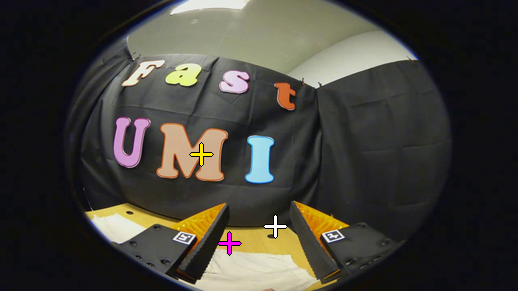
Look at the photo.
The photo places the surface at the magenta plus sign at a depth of 434 mm.
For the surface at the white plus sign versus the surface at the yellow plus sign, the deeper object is the surface at the white plus sign.
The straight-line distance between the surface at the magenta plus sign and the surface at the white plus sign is 361 mm.
